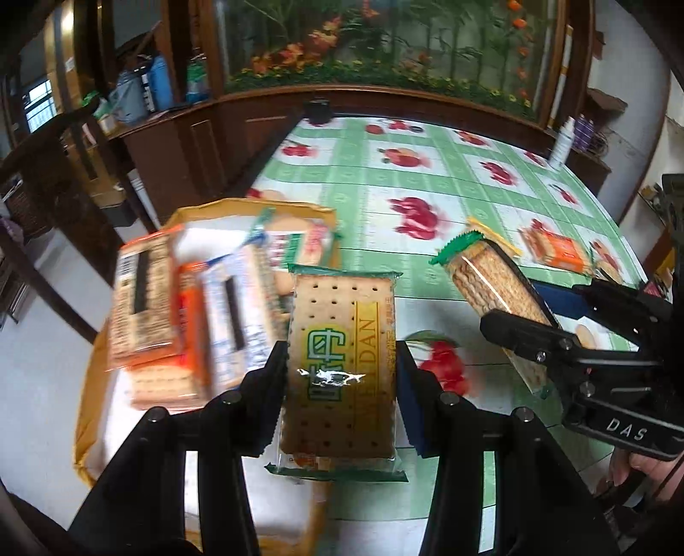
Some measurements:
Tell me how far into the scene the spot at pixel (292,195) sits, measured from the camera.
(a) 9.3 cm
(b) 34.4 cm
(c) 4.9 cm
(d) 17.9 cm
b
How far back from the lens is the spot at pixel (424,73)?
(a) 191.1 cm
(b) 45.5 cm
(c) 93.3 cm
c
Depth-wise, the spot at pixel (518,142) or the spot at pixel (386,408): which comes first?
(a) the spot at pixel (518,142)
(b) the spot at pixel (386,408)
b
Distance from the spot at pixel (518,142) to the spot at pixel (424,73)?
(a) 64.0 cm
(b) 112.5 cm
(c) 197.9 cm
(d) 348.0 cm
a
